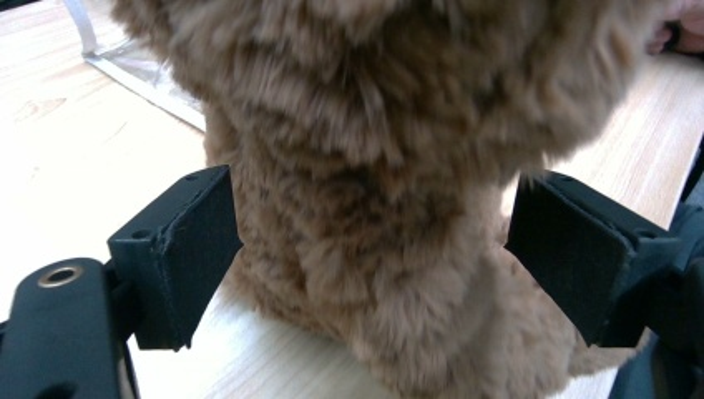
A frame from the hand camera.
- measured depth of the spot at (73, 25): 35.8 cm
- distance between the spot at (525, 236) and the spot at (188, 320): 8.4 cm
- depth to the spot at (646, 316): 6.9 cm
